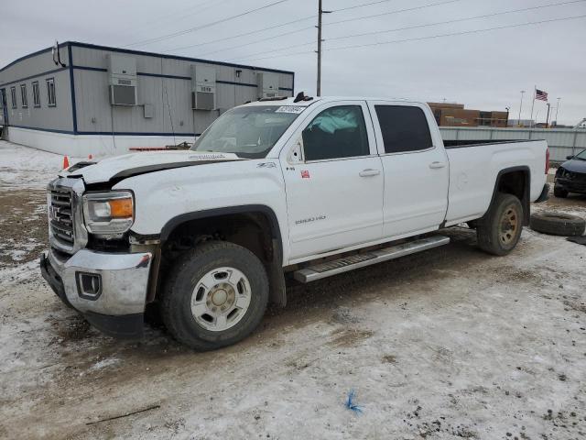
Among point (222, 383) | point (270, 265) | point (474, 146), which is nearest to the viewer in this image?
point (222, 383)

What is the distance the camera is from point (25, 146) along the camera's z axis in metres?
26.4

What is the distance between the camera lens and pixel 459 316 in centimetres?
443

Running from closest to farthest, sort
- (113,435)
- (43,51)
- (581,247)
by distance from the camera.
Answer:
(113,435) < (581,247) < (43,51)

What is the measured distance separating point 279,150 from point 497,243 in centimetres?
386

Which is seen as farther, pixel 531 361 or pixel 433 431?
pixel 531 361

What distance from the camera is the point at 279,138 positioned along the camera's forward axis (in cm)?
409

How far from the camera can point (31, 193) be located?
11.4 metres

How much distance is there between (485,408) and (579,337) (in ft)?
5.21

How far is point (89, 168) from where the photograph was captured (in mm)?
3604

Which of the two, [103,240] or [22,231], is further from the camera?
[22,231]

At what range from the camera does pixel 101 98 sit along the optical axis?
20.7m

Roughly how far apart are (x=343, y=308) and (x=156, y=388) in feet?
6.62

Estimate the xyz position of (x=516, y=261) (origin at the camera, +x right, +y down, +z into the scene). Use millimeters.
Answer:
(2991, 557, 6316)

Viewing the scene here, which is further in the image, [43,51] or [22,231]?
[43,51]

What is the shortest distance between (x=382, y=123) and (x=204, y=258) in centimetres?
242

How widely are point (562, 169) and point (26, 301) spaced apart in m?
12.7

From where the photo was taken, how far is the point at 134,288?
10.6 ft

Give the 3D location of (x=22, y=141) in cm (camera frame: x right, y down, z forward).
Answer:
(-1537, -445, 2686)

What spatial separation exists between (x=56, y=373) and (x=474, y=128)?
94.3 ft

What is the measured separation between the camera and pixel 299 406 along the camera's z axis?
2.99m

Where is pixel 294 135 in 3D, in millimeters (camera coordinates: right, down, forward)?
(12, -734, 4098)

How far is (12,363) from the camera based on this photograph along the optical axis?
3.51 m
